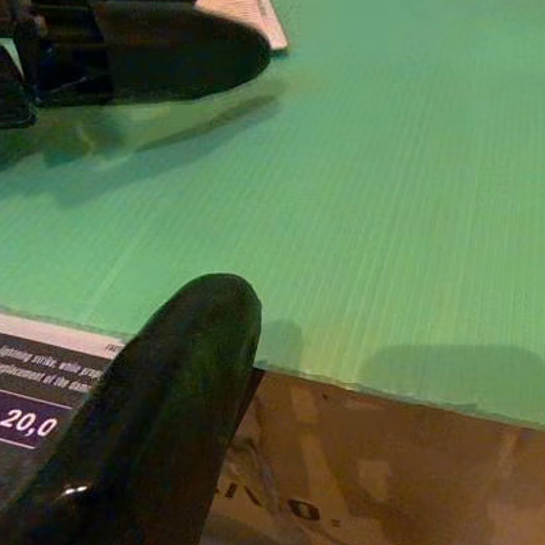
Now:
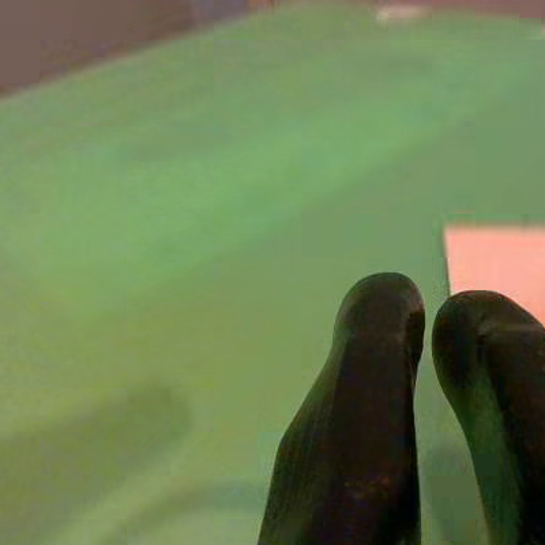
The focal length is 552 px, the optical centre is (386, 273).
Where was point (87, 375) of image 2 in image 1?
out of view
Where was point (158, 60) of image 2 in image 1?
out of view
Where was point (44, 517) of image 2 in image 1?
out of view
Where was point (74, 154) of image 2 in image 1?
out of view
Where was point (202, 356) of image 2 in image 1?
out of view
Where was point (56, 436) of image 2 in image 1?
out of view
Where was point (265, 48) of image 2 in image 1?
out of view
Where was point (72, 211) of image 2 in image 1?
out of view
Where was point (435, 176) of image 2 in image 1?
out of view
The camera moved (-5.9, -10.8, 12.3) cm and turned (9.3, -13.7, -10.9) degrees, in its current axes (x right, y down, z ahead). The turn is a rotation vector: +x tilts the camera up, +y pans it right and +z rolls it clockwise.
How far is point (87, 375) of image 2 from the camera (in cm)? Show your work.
Same point in image 1: out of view, so can't triangulate
Estimated depth: about 17.3 cm
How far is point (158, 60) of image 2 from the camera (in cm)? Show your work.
Same point in image 1: out of view, so can't triangulate
Estimated depth: about 39.5 cm
